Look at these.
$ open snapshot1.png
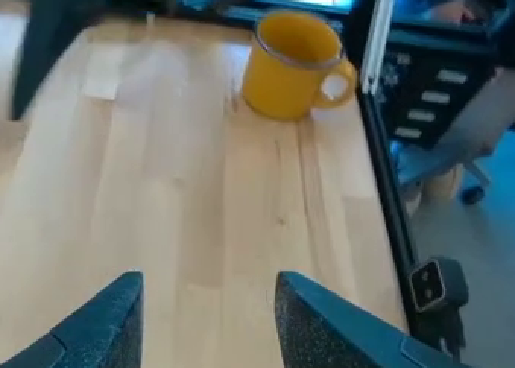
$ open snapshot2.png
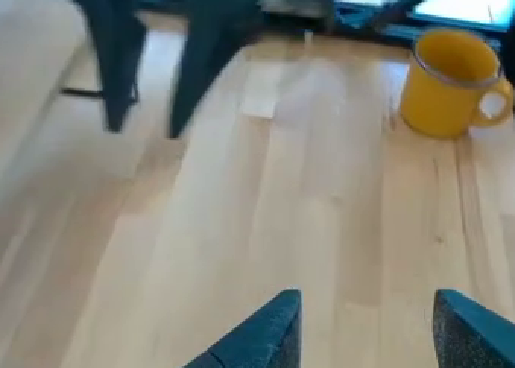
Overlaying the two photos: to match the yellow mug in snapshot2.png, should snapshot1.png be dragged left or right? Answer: right
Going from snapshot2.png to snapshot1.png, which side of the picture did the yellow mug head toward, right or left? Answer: left
